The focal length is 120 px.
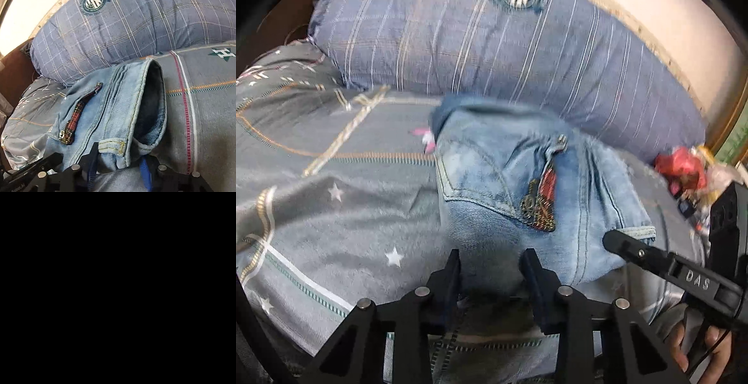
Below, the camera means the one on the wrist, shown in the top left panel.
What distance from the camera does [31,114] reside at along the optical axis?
436 mm

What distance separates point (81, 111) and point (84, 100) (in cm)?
1.9

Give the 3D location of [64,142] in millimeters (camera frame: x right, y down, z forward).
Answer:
(-86, 70, 157)

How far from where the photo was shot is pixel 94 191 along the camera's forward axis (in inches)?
5.59

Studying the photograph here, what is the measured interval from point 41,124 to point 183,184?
20.15 inches

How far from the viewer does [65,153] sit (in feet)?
0.491

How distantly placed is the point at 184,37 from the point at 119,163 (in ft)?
1.521

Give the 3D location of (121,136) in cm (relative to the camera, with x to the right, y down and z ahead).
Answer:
(0.3, 3.4, 9.4)

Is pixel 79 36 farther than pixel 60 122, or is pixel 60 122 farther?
pixel 79 36

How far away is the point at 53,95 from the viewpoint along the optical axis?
53.9cm

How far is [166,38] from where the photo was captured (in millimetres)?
377

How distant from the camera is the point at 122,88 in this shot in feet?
0.513

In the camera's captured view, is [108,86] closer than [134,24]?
Yes

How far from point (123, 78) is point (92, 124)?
8.1cm

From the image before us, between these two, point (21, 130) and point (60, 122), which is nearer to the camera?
point (60, 122)

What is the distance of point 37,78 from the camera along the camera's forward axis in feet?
2.251

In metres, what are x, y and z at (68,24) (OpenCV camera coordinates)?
(-0.241, -0.371, 0.458)

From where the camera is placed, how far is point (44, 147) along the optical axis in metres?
0.295

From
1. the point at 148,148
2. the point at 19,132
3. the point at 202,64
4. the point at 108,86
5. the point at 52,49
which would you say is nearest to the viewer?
the point at 148,148

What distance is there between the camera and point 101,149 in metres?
0.100

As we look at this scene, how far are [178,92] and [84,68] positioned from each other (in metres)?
0.462

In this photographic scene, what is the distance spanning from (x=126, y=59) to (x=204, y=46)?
12.55 inches

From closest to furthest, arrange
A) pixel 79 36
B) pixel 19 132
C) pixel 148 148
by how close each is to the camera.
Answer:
pixel 148 148 < pixel 19 132 < pixel 79 36
